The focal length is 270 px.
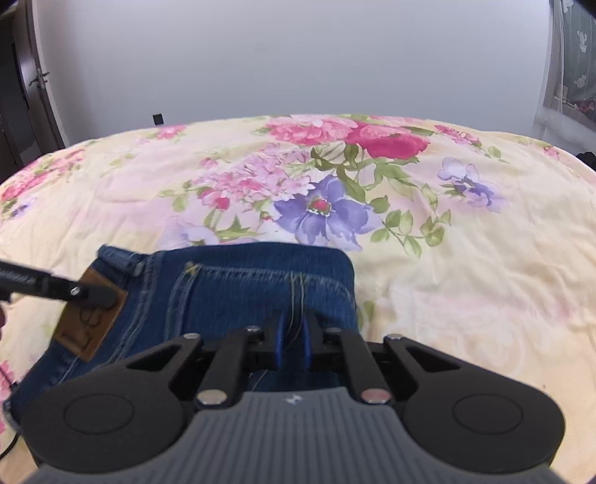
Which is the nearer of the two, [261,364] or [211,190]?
[261,364]

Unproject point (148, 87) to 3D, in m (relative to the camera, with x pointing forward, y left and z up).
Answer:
(1.550, 1.057, 1.166)

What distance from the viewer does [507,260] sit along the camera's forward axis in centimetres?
22.5

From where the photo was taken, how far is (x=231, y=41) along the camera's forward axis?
4.170ft

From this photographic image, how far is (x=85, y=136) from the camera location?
1918 mm

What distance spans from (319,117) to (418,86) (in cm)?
121.2

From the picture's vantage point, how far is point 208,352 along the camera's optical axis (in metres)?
0.082

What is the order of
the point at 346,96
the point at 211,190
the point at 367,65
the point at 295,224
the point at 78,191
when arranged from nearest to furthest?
the point at 295,224, the point at 211,190, the point at 78,191, the point at 367,65, the point at 346,96

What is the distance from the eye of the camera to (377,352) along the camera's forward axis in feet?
0.280

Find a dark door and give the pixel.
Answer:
(22, 93)

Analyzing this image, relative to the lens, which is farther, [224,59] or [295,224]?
[224,59]

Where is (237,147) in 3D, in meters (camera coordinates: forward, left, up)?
(0.414, 0.091, 0.162)

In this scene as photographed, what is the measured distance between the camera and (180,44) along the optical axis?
1.300 m

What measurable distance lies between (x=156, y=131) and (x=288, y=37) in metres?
1.138

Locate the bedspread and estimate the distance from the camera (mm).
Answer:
(465, 279), 221 mm

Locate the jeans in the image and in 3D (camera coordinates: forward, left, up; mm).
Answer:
(242, 290), at (168, 32, -25)

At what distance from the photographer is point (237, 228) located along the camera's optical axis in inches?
11.23

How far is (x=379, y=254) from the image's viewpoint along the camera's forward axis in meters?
0.254

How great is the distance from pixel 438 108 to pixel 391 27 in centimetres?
54.2

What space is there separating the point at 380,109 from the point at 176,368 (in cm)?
166.3
